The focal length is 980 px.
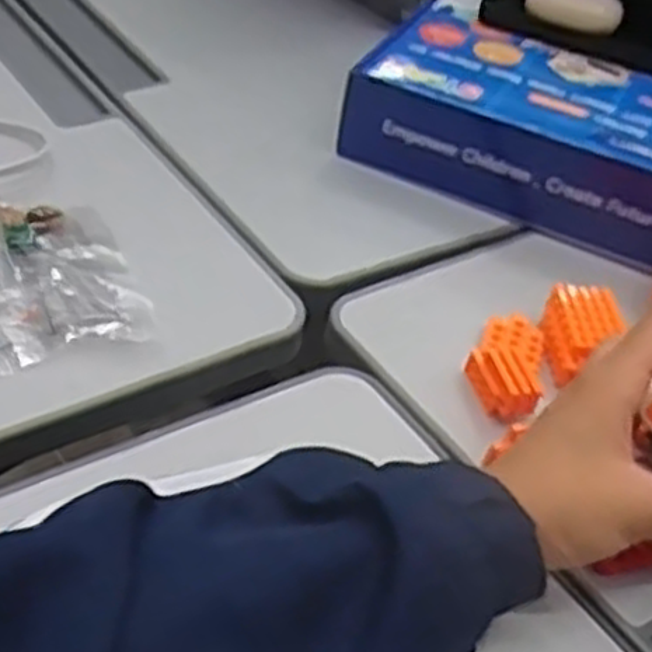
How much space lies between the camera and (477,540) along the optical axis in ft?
1.15

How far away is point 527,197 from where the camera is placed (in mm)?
598

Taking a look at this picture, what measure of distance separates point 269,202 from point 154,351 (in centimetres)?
20.0

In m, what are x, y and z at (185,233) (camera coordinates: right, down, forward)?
(-0.078, -0.051, 0.540)

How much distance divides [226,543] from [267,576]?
2.1cm

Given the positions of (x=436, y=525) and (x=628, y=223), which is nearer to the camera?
(x=436, y=525)

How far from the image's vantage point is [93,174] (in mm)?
569

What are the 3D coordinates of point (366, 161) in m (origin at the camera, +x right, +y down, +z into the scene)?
(0.024, -0.100, 0.621)

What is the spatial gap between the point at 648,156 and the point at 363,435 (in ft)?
0.77

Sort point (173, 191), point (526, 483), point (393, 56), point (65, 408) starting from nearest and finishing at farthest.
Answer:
point (526, 483) < point (65, 408) < point (173, 191) < point (393, 56)

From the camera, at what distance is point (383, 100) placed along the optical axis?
594mm

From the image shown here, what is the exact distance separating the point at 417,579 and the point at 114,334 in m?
0.20

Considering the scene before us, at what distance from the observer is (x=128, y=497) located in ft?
1.19

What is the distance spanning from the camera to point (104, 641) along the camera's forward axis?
0.942 ft

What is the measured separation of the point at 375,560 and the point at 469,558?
0.03 m

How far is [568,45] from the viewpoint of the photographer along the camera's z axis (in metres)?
0.66

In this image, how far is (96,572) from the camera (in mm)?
302

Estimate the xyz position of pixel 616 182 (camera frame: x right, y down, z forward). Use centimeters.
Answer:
(16.0, -7.8, 57.6)

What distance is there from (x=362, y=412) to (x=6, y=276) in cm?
19.0

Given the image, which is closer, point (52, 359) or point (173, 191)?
point (52, 359)

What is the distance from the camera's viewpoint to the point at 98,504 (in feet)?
1.15

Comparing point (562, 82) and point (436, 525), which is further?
point (562, 82)

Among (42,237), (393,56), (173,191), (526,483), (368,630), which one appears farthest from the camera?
(393,56)
